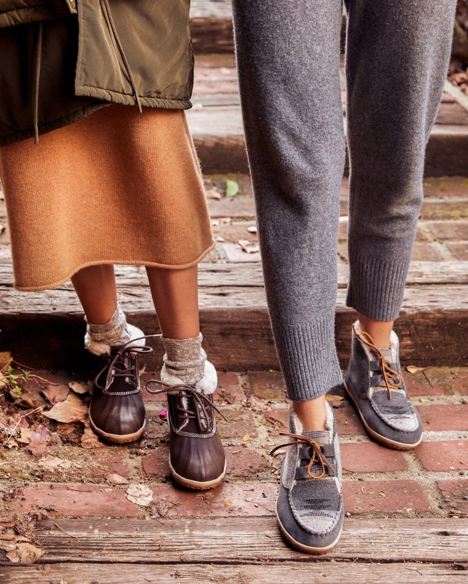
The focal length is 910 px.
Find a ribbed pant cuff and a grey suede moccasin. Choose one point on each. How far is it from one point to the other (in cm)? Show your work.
Ribbed pant cuff: at (308, 357), depth: about 141.5 cm
Grey suede moccasin: at (311, 488), depth: about 144.7 cm
Difference across the image: about 21.1 cm
Depth difference = 144.7 - 141.5 = 3.2 cm
Distance = sqrt(difference across the image^2 + depth difference^2) = sqrt(21.1^2 + 3.2^2) = 21.3 cm
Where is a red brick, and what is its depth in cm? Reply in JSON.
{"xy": [76, 500], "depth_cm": 146.9}
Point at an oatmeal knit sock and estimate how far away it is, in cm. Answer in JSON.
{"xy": [185, 358], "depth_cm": 153.8}
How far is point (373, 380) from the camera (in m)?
1.67
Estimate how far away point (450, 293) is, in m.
1.84
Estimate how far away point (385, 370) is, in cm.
166.3
